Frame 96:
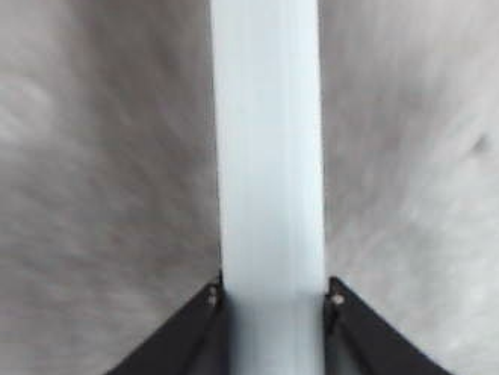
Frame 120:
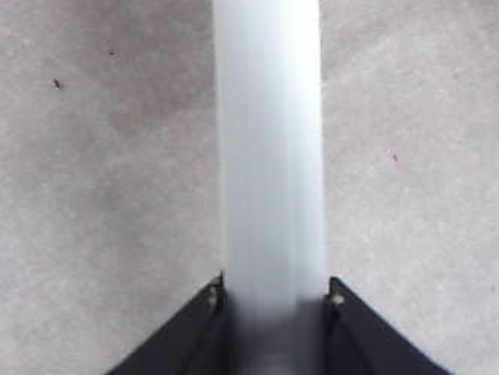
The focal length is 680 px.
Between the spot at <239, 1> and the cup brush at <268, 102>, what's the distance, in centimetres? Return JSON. {"answer_cm": 1.7}
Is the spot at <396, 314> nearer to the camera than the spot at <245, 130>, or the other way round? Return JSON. {"answer": "spot at <245, 130>"}
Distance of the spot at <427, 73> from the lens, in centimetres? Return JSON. {"answer_cm": 31.6}
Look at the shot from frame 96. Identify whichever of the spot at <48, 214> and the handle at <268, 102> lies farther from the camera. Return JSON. {"answer": "spot at <48, 214>"}
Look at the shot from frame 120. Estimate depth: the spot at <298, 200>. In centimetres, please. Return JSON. {"answer_cm": 11.4}
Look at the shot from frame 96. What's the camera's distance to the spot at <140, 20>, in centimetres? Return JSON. {"answer_cm": 15.1}
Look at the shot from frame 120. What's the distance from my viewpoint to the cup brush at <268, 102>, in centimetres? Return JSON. {"answer_cm": 11.2}
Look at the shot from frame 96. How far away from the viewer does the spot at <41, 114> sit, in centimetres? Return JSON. {"answer_cm": 15.2}
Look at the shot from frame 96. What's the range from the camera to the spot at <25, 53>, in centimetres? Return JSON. {"answer_cm": 15.1}
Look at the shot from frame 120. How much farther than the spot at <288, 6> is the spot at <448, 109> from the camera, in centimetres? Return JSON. {"answer_cm": 20.3}
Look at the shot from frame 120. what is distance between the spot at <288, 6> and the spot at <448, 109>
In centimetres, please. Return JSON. {"answer_cm": 22.1}
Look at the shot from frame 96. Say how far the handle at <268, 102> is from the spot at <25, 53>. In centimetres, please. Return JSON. {"answer_cm": 6.7}
